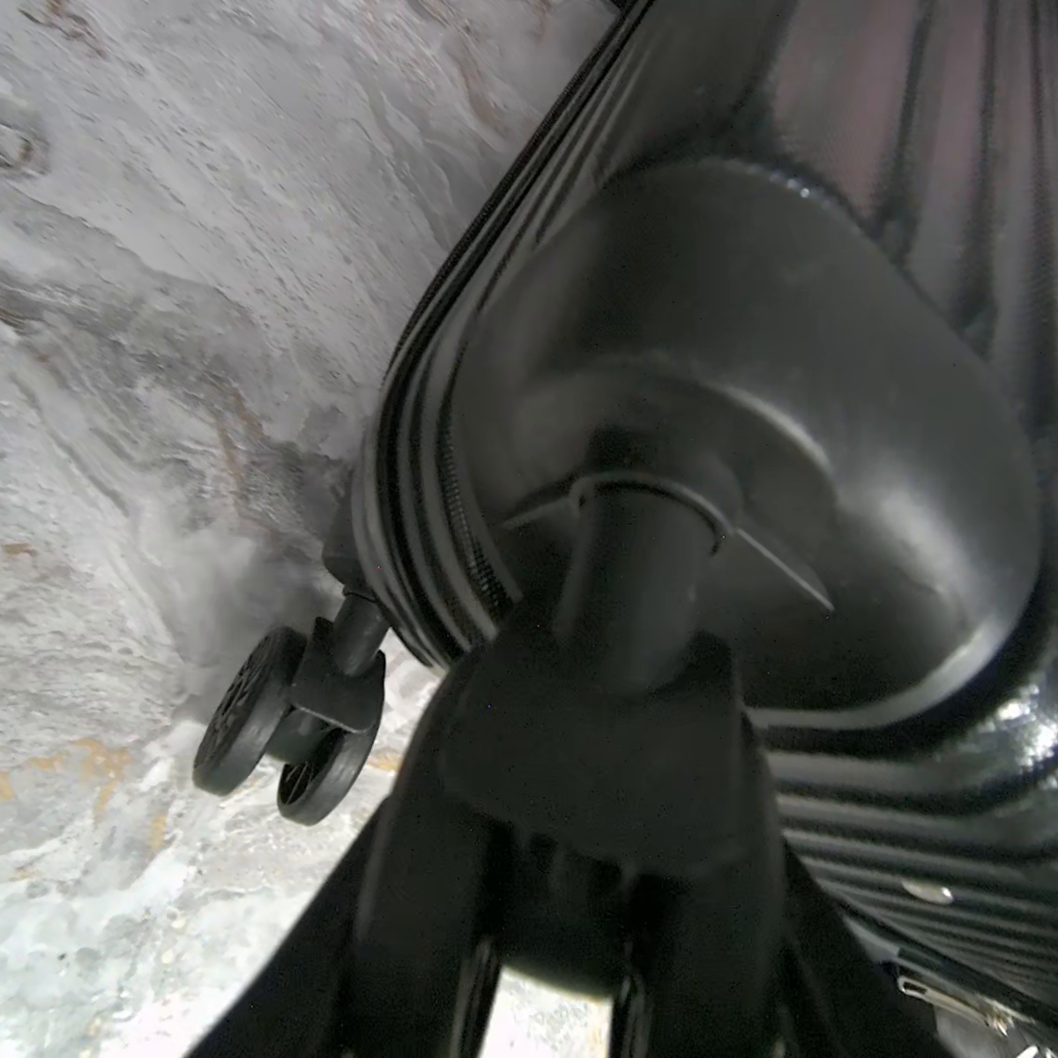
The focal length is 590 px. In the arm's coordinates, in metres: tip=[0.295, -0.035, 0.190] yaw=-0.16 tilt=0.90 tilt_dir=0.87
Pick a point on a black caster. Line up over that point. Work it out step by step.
Black caster: at (301, 703)
Going straight down, the gripper lands at: (578, 842)
Offset right in the image ≈ -0.023 m
Offset up in the image ≈ 0.017 m
Image right, in the arm's axes = (cos(yaw), sin(yaw)) = (cos(-0.16), sin(-0.16)) = (0.987, -0.159)
Image up, in the arm's axes = (-sin(yaw), cos(yaw)) = (0.159, 0.987)
Move = offset right × image right + offset up × image up = -0.023 × (0.987, -0.159) + 0.017 × (0.159, 0.987) = (-0.020, 0.020) m
New position = tip + move = (0.295, -0.035) + (-0.020, 0.020) = (0.275, -0.015) m
Length of the move = √((-0.020)² + 0.020²) = 0.028 m
Lined up before the move (within 0.02 m)? 0.028 ≥ 0.02, so no
